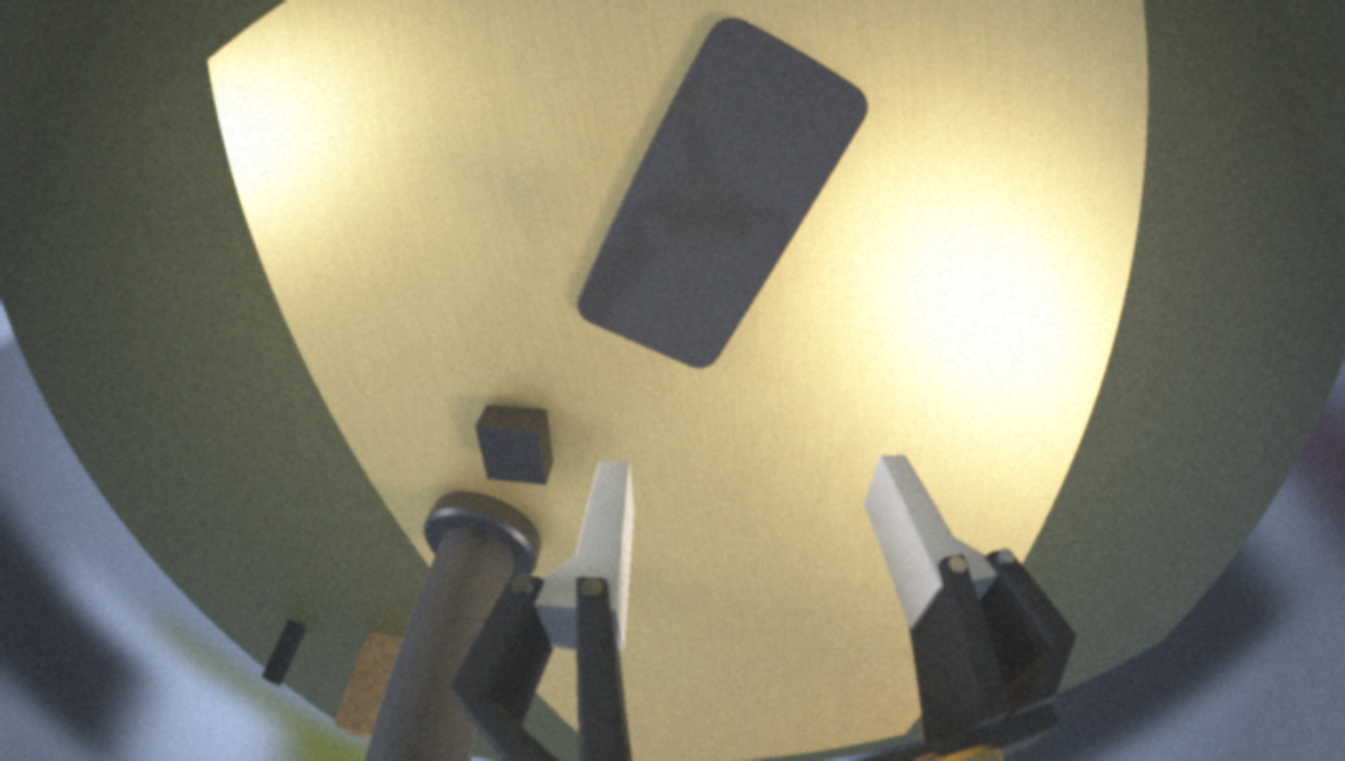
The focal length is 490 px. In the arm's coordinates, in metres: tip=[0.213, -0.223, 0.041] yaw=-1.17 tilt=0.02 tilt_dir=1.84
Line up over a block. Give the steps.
Block: pixel (516, 444)
Where the gripper would land: (726, 313)
Gap right in the image ≈ -0.115 m
Gap up in the image ≈ -0.073 m
Image right, in the arm's axes = (cos(yaw), sin(yaw)) = (cos(-1.17), sin(-1.17)) = (0.390, -0.921)
Image up, in the arm's axes = (-sin(yaw), cos(yaw)) = (0.921, 0.390)
Move = gap right × image right + gap up × image up = -0.115 × (0.390, -0.921) + (-0.073) × (0.921, 0.390) = (-0.112, 0.077) m
Target = tip + move = (0.213, -0.223) + (-0.112, 0.077) = (0.101, -0.146) m
Length of the move = √((-0.112)² + 0.077²) = 0.136 m
Lined up already (within 0.02 m)? 0.136 ≥ 0.02, so no
